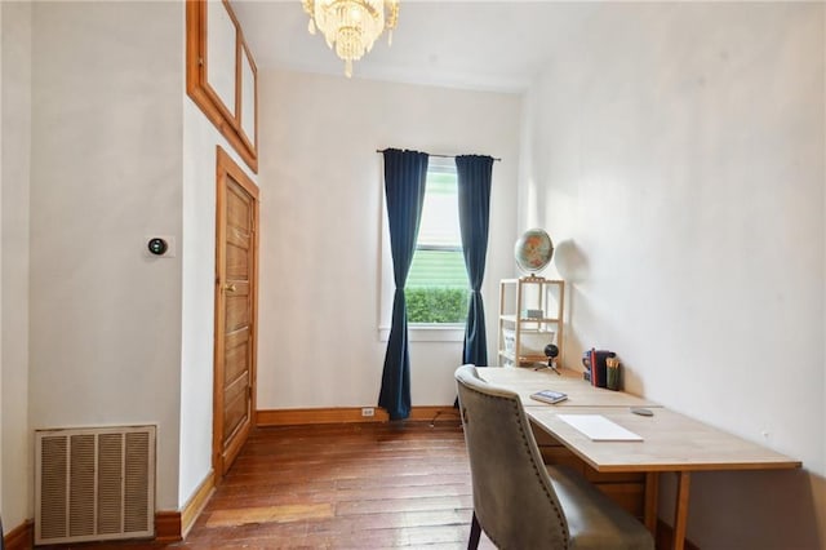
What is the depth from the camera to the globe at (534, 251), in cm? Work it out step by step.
Opposite edges: (534, 229), (534, 274)
Actual span across the view ≈ 32.7 cm
Span in pixels = 274 − 229 = 45 px
Focal length ≈ 380 px
Distance from the camera = focal length × actual span ÷ span in pixels = 380 × 32.7 ÷ 45 = 276.1 cm
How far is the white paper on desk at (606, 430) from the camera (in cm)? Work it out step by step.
Opposite edges: (558, 415), (643, 439)
Actual span across the view ≈ 35.1 cm
Span in pixels = √((643 − 558)² + (439 − 415)²) = 88 px
Distance from the camera = focal length × actual span ÷ span in pixels = 380 × 35.1 ÷ 88 = 151.6 cm
